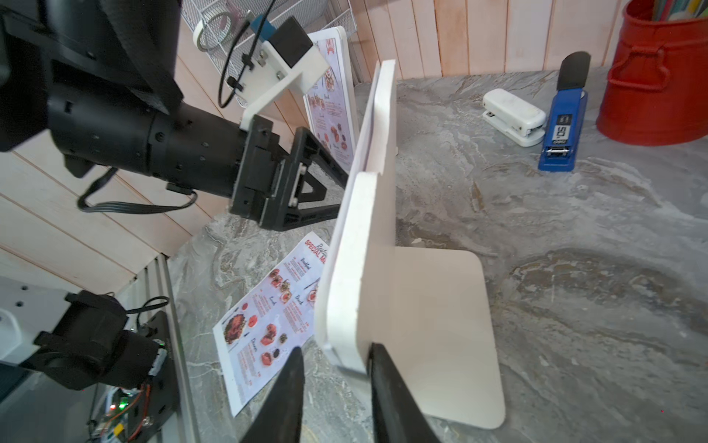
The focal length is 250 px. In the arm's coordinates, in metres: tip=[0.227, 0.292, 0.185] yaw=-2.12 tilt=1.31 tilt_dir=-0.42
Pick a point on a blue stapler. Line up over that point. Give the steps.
Blue stapler: pixel (566, 114)
Going straight down, the gripper lands at: (432, 436)
Error right in the picture: about 0.231 m
Error up in the picture: about 0.254 m
Picture right, in the arm's axes = (cos(yaw), sin(yaw)) = (cos(-2.12), sin(-2.12)) = (-0.522, -0.853)
Picture up, in the arm's axes = (-sin(yaw), cos(yaw)) = (0.853, -0.522)
Move = error right * picture right + error up * picture up = 0.231 * (-0.522, -0.853) + 0.254 * (0.853, -0.522) = (0.096, -0.330) m
Goal = tip + move = (0.227, 0.292) + (0.096, -0.330) = (0.323, -0.038) m
Distance to move = sqrt(0.096^2 + (-0.330)^2) = 0.344 m
Lined up before moving (within 0.02 m)? 0.344 >= 0.02, so no
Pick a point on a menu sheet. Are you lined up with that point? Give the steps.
Menu sheet: pixel (266, 325)
Going straight down, the gripper lands at: (432, 436)
Error right in the picture: about -0.194 m
Error up in the picture: about 0.122 m
Picture right, in the arm's axes = (cos(yaw), sin(yaw)) = (cos(-2.12), sin(-2.12)) = (-0.522, -0.853)
Picture up, in the arm's axes = (-sin(yaw), cos(yaw)) = (0.853, -0.522)
Move = error right * picture right + error up * picture up = -0.194 * (-0.522, -0.853) + 0.122 * (0.853, -0.522) = (0.205, 0.102) m
Goal = tip + move = (0.227, 0.292) + (0.205, 0.102) = (0.432, 0.394) m
Distance to move = sqrt(0.205^2 + 0.102^2) = 0.229 m
Lined up (within 0.02 m)? 0.229 >= 0.02, so no
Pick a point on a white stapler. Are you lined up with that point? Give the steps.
White stapler: pixel (510, 114)
Going straight down, the gripper lands at: (432, 436)
Error right in the picture: about 0.194 m
Error up in the picture: about 0.303 m
Picture right, in the arm's axes = (cos(yaw), sin(yaw)) = (cos(-2.12), sin(-2.12)) = (-0.522, -0.853)
Picture up, in the arm's axes = (-sin(yaw), cos(yaw)) = (0.853, -0.522)
Move = error right * picture right + error up * picture up = 0.194 * (-0.522, -0.853) + 0.303 * (0.853, -0.522) = (0.157, -0.324) m
Goal = tip + move = (0.227, 0.292) + (0.157, -0.324) = (0.384, -0.032) m
Distance to move = sqrt(0.157^2 + (-0.324)^2) = 0.360 m
Lined up (within 0.02 m)? 0.360 >= 0.02, so no
